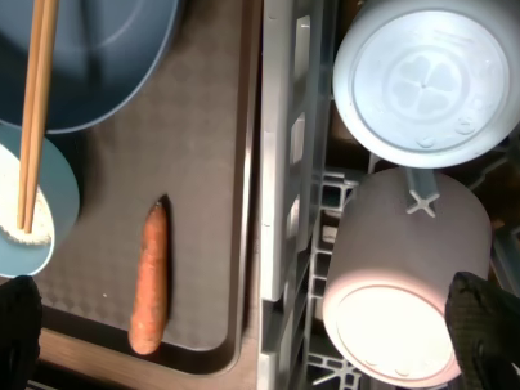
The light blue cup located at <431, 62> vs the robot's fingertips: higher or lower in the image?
higher

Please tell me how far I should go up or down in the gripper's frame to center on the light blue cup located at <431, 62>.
4 cm up

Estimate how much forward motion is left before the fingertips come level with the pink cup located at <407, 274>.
5 cm

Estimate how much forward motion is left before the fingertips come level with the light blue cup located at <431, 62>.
7 cm

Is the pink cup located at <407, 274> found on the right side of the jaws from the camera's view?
yes

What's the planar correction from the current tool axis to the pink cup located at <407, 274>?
6 cm right, 3 cm down

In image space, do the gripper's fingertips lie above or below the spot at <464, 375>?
above

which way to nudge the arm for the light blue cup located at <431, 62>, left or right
right

